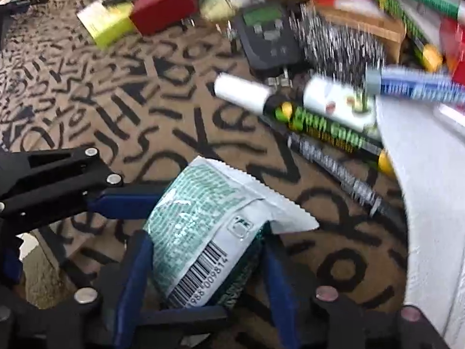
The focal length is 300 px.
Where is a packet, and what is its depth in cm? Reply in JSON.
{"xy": [202, 242], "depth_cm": 10.8}
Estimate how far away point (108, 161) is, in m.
0.208
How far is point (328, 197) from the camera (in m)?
0.141
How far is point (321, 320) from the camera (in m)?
0.068
